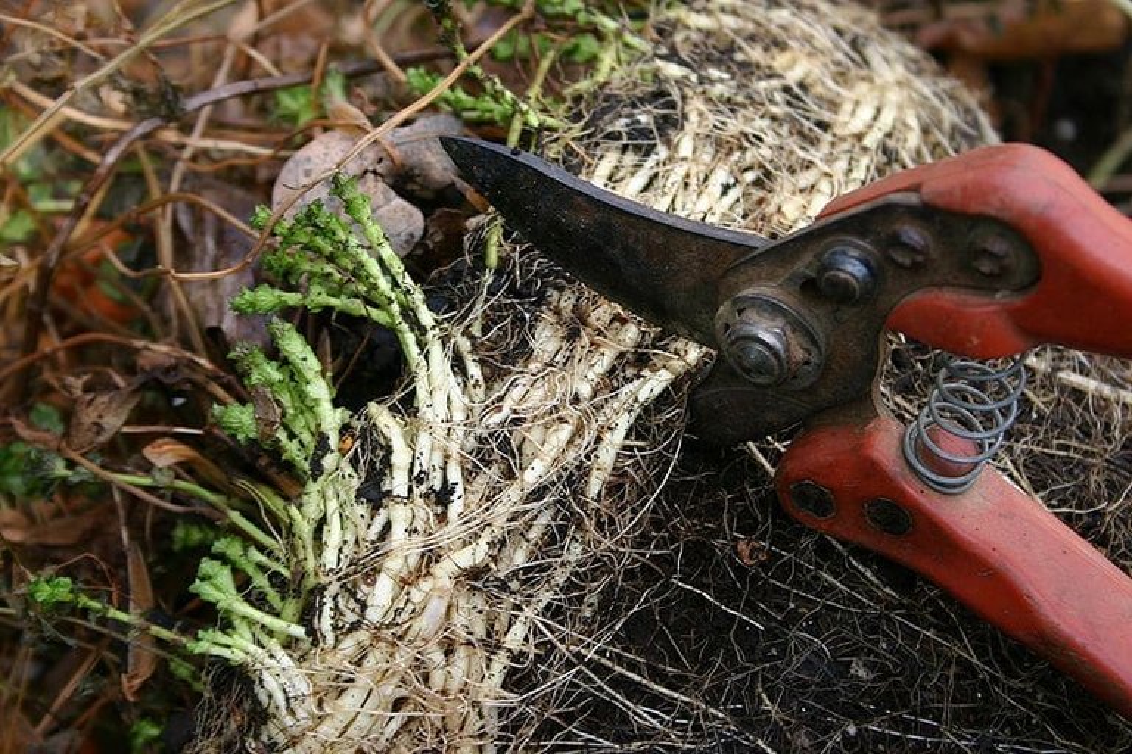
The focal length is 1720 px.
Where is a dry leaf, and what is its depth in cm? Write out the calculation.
Pixel: (376, 173)
Edges: (276, 180), (454, 168)
Size in pixels = √((454 − 276)² + (180 − 168)²) = 178 px
True size ≈ 3.6 cm
Depth = focal length × true size / size in pixels = 1720 × 3.6 / 178 = 34.8 cm
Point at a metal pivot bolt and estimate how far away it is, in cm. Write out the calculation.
Pixel: (768, 342)
Edges: (720, 308), (817, 376)
Size in pixels = √((817 − 720)² + (376 − 308)²) = 118 px
True size ≈ 2.0 cm
Depth = focal length × true size / size in pixels = 1720 × 2.0 / 118 = 29.2 cm
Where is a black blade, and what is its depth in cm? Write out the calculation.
Pixel: (609, 237)
Edges: (441, 140), (718, 302)
Size in pixels = √((718 − 441)² + (302 − 140)²) = 321 px
True size ≈ 5.5 cm
Depth = focal length × true size / size in pixels = 1720 × 5.5 / 321 = 29.5 cm
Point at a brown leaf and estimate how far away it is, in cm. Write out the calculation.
Pixel: (214, 256)
Edges: (208, 177), (229, 342)
Size in pixels = √((229 − 208)² + (342 − 177)²) = 166 px
True size ≈ 3.5 cm
Depth = focal length × true size / size in pixels = 1720 × 3.5 / 166 = 36.3 cm
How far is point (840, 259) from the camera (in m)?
0.27
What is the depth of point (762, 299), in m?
0.28
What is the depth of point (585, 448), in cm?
30.9
